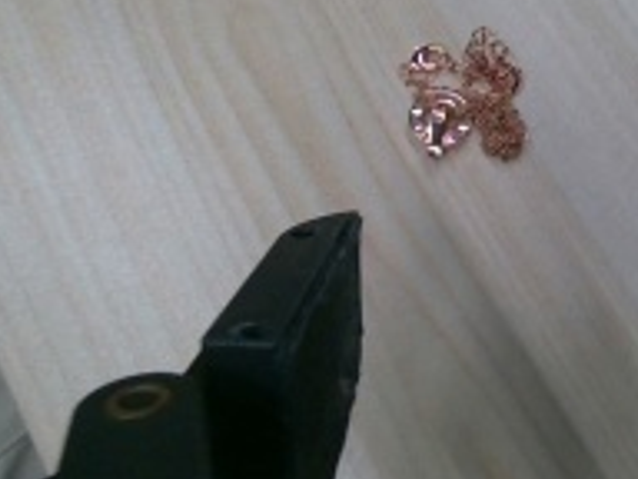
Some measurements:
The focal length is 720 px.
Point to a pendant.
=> (466, 101)
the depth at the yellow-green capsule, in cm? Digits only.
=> No yellow-green capsule in this image.
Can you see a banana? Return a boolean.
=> False
